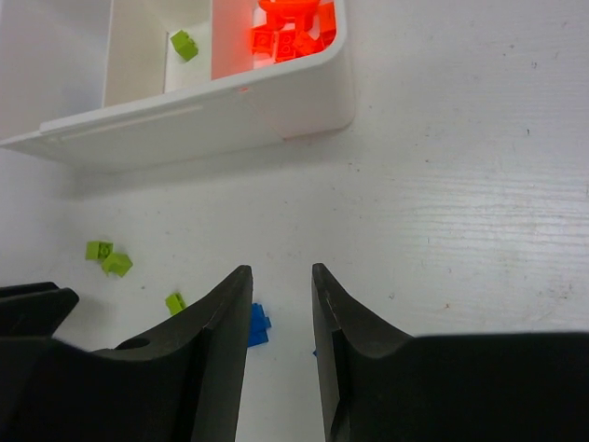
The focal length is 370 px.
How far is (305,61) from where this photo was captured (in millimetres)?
176

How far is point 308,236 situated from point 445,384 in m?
0.228

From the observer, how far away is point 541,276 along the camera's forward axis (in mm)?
206

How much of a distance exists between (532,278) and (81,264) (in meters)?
0.348

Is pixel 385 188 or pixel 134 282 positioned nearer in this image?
pixel 385 188

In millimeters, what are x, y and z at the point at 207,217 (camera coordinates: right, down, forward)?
(-69, -3, 291)

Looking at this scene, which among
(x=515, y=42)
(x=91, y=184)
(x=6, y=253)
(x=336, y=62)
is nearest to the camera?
(x=336, y=62)

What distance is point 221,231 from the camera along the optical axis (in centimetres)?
28.4

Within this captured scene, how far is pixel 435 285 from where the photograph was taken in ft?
0.737

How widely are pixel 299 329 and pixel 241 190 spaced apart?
11.2cm

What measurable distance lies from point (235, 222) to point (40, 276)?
20.9 cm

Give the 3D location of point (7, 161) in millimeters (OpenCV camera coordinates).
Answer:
(-306, -63, 389)

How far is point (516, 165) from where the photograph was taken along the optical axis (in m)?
0.221

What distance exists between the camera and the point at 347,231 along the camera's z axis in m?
0.250

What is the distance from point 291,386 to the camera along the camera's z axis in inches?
9.59

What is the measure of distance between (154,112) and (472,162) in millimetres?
196

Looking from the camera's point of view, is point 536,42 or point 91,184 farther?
point 91,184

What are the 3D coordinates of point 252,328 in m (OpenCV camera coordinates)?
(-0.029, 0.074, 0.251)

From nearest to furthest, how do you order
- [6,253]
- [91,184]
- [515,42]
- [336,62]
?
[336,62]
[515,42]
[91,184]
[6,253]

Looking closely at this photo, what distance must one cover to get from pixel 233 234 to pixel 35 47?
0.736 ft

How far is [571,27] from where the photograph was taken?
0.225 meters

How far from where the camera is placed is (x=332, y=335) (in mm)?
78

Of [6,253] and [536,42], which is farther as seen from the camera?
[6,253]
